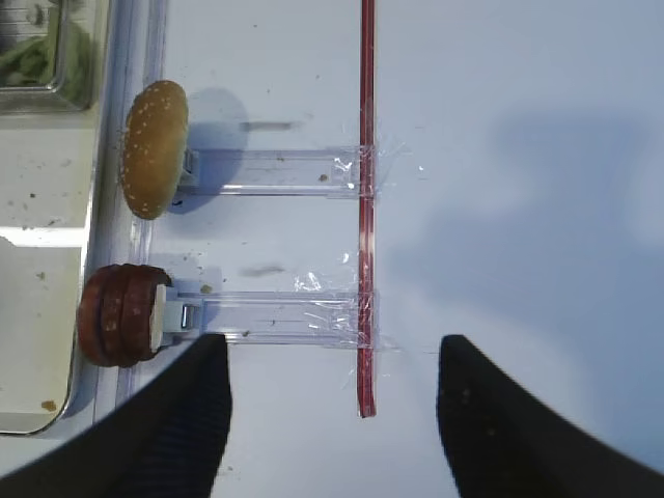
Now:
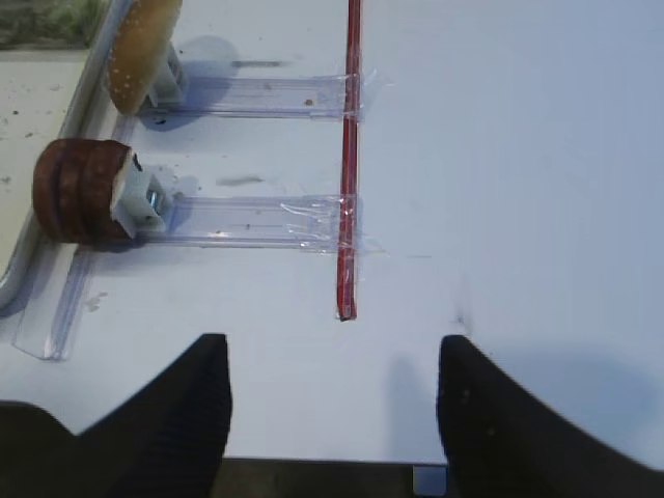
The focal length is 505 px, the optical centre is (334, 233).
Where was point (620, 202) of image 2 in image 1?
[626, 294]
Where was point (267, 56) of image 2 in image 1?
[277, 116]
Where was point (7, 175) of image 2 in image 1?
[41, 271]
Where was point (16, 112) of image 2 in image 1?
[32, 195]
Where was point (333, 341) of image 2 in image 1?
[355, 438]
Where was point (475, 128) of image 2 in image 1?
[491, 206]
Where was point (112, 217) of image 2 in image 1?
[153, 351]
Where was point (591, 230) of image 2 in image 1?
[594, 325]
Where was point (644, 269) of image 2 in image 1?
[638, 365]
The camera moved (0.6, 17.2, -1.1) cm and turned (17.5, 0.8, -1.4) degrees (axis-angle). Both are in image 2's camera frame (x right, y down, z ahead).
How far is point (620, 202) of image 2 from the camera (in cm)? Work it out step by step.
Same point in image 1: (626, 294)
Lens distortion: small
Without the rotation = (626, 294) rotated by (-17.5, -0.8, 1.4) degrees = (639, 469)
Shift in y = 469 - 202 = 267 px
Pixels from centre = 469 - 233 = 236 px
Depth = (focal length * move down - pixels from centre * move ahead) / shift = (505 * 17.2 - 236 * (-1.1)) / 267 = (8686 - (-259.6)) / 267 = 8945.6 / 267 = 33.5 cm
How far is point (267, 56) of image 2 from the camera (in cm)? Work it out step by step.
Same point in image 1: (277, 116)
Lens distortion: small
Without the rotation = (277, 116) rotated by (-17.5, -0.8, 1.4) degrees = (272, 271)
Shift in y = 271 - 56 = 215 px
Pixels from centre = 271 - 233 = 38 px
Depth = (focal length * move down - pixels from centre * move ahead) / shift = (505 * 17.2 - 38 * (-1.1)) / 215 = (8686 - (-41.8)) / 215 = 8727.8 / 215 = 40.6 cm
